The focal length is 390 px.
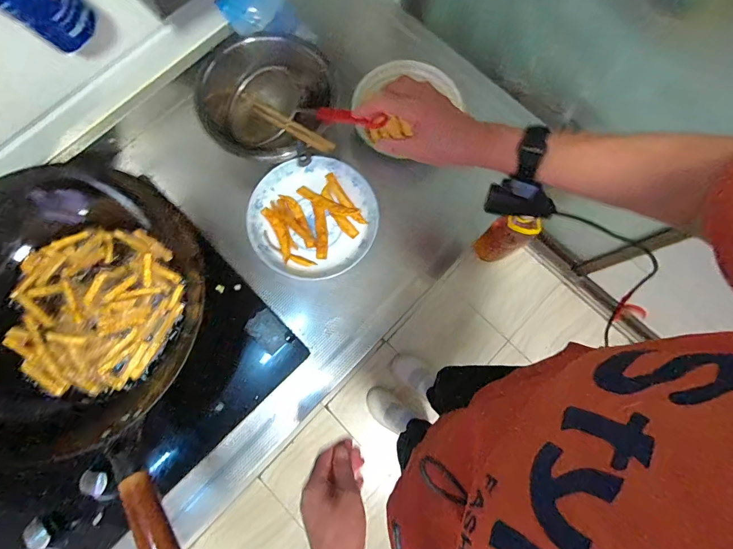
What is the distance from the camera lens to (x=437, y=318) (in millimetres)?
1361

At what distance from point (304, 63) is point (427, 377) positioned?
1035mm

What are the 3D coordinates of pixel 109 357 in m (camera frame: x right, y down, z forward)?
(-0.321, 0.104, 0.485)

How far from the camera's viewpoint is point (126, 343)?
0.492m

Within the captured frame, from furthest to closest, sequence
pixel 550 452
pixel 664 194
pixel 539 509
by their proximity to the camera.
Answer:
1. pixel 664 194
2. pixel 550 452
3. pixel 539 509

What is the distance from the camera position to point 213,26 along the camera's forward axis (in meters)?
0.607

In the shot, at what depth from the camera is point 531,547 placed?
23.4 cm

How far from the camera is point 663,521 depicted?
18.6 cm

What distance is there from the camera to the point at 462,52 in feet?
3.195

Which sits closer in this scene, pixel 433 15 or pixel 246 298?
pixel 246 298

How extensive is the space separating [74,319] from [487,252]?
1.204 m

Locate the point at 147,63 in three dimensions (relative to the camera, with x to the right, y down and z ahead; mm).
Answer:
(-348, -334, 606)

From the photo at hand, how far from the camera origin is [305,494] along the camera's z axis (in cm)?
40.8

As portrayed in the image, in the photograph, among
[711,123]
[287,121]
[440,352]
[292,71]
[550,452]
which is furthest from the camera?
[440,352]

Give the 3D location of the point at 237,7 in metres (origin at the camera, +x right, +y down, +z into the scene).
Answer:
(-0.206, -0.425, 0.610)

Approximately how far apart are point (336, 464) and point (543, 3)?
0.971m

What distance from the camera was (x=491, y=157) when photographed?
1.409ft

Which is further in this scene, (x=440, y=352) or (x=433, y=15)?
(x=440, y=352)

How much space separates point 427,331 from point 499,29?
91.0cm

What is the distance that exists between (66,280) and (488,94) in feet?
2.388

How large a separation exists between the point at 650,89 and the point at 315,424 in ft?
4.141

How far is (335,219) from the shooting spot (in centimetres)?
61.9

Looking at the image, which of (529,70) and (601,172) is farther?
(529,70)
